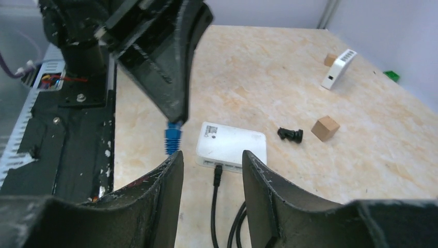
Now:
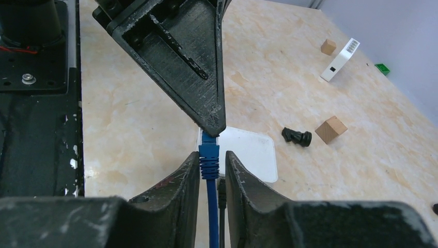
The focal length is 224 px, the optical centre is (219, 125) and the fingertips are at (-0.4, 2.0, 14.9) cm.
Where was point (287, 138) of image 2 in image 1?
[281, 136]
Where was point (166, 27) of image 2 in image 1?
[148, 51]
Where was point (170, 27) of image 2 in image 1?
[152, 51]
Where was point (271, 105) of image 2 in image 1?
[269, 110]
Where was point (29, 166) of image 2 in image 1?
[79, 154]
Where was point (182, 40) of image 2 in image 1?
[158, 58]
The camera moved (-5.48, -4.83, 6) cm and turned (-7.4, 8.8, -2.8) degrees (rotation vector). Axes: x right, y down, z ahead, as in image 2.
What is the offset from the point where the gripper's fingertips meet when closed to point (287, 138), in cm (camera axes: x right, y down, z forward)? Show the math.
Same point in image 1: (281, 136)
Lens distortion: small
Without the rotation = (281, 136) rotated by (7.4, -8.8, 2.8) degrees = (245, 109)
Parallax in x = 245 − 287 = -42 px
Pixels from centre = 245 − 219 = 26 px
Depth = (focal length × move right − pixels from centre × move ahead) ÷ parallax = (224 × (-5.48) − 26 × 6) ÷ (-42) = (-1227.52 − 156) ÷ (-42) = -1383.52 ÷ (-42) = 32.9 cm
Right of the camera = (x − centre x) × depth ÷ focal length = (287 − 219) × 32.9 ÷ 224 = 10.0 cm
Down from the camera = (y − centre y) × depth ÷ focal length = (138 − 125) × 32.9 ÷ 224 = 1.9 cm
From the fingertips = (right, down, depth) − fingertips = (10.0, 1.9, 32.9) − (-0.4, 2.0, 14.9) = (10.4, -0.1, 18.0) cm
Between the fingers? no
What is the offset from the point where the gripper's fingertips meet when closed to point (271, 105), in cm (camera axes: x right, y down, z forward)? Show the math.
Same point in image 1: (269, 110)
Lens distortion: small
Without the rotation = (269, 110) rotated by (7.4, -8.8, 2.8) degrees = (236, 83)
Parallax in x = 236 − 271 = -35 px
Pixels from centre = 236 − 219 = 17 px
Depth = (focal length × move right − pixels from centre × move ahead) ÷ parallax = (224 × (-5.48) − 17 × 6) ÷ (-35) = (-1227.52 − 102) ÷ (-35) = -1329.52 ÷ (-35) = 38.0 cm
Right of the camera = (x − centre x) × depth ÷ focal length = (271 − 219) × 38.0 ÷ 224 = 8.8 cm
Down from the camera = (y − centre y) × depth ÷ focal length = (105 − 125) × 38.0 ÷ 224 = -3.4 cm
From the fingertips = (right, down, depth) − fingertips = (8.8, -3.4, 38.0) − (-0.4, 2.0, 14.9) = (9.2, -5.4, 23.1) cm
Between the fingers? no
